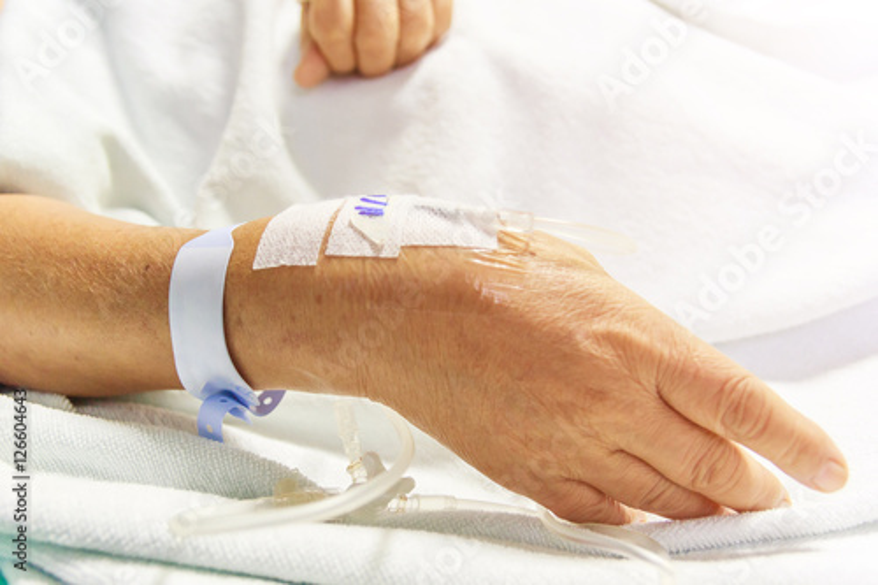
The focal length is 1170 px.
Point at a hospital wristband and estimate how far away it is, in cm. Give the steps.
Pixel: (209, 336)
Opposite edges: (192, 239), (222, 440)
Apparent size = √((222 - 192)² + (440 - 239)²) = 203 px
True size ≈ 6.0 cm
Distance from the camera = focal length × true size / apparent size = 1170 × 6.0 / 203 = 34.6 cm
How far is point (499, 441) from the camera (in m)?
0.33
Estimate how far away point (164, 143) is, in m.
0.45
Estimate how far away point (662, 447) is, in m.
0.32
